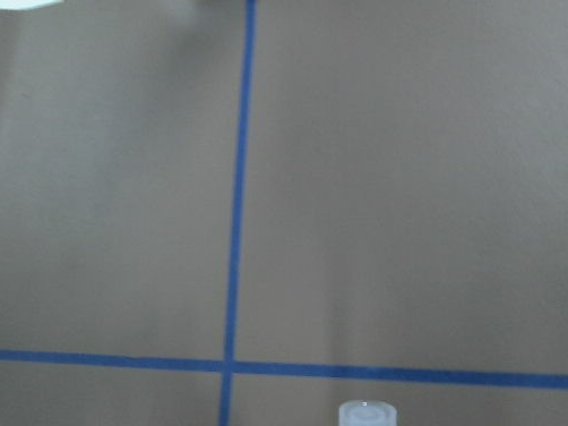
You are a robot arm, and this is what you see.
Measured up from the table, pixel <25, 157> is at 0.0 centimetres.
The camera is 39.3 centimetres above the table.
